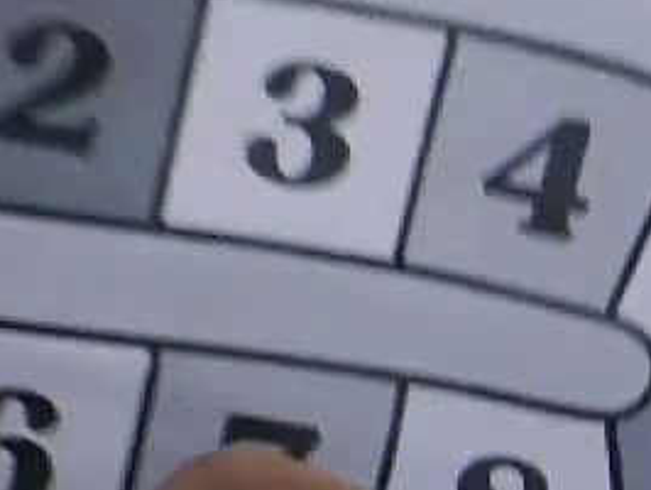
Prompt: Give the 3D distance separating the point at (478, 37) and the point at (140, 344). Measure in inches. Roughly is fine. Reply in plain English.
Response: The real-world distance between the point at (478, 37) and the point at (140, 344) is approximately 3 in.

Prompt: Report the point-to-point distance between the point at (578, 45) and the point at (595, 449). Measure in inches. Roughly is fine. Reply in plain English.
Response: Straight-line distance, the point at (578, 45) to the point at (595, 449): 3 in.

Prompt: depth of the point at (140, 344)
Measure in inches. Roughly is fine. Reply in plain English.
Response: The distance between the lens and the point at (140, 344) is 8 in.

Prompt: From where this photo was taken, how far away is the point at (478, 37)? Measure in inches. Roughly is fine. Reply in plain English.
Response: The distance from the camera to the point at (478, 37) comes out to 9 in.

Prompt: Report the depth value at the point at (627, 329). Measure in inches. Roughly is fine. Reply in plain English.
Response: As far as I can tell, the point at (627, 329) is 9 in from the camera.

